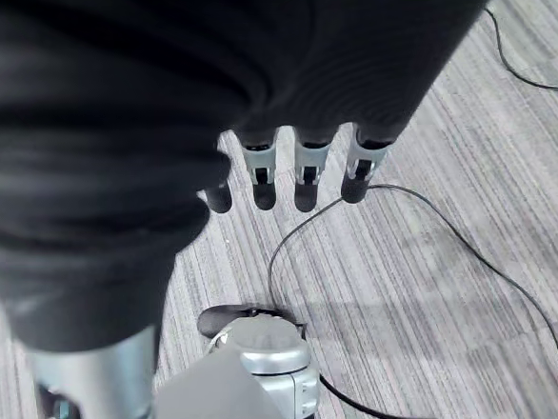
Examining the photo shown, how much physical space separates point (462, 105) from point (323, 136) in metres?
0.705

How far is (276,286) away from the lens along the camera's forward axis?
60.8 cm

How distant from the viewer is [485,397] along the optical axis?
1.741 ft

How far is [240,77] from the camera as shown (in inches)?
2.61

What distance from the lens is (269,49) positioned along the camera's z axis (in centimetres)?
6.6

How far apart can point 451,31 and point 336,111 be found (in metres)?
0.034

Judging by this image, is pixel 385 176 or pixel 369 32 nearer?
pixel 369 32

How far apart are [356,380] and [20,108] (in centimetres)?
63.8

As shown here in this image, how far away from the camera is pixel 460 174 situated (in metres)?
0.642

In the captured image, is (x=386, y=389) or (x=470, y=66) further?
(x=470, y=66)

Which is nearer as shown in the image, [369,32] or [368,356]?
[369,32]

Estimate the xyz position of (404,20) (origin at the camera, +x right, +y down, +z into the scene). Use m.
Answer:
(0.027, -0.040, 0.069)

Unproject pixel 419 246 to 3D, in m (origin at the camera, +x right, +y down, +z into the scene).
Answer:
(0.279, 0.074, 0.612)

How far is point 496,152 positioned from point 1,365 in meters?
1.153

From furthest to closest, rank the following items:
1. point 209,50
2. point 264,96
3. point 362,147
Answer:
point 362,147 → point 264,96 → point 209,50

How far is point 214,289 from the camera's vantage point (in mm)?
617

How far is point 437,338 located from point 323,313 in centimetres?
21.3

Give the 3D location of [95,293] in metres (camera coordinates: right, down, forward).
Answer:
(-0.034, 0.016, 0.053)

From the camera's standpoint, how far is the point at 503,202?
617 mm

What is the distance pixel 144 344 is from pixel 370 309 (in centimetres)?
58.4

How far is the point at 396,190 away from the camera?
0.646 metres

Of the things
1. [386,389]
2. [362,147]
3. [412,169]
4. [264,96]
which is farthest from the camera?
[412,169]

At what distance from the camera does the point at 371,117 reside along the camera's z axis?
0.108m
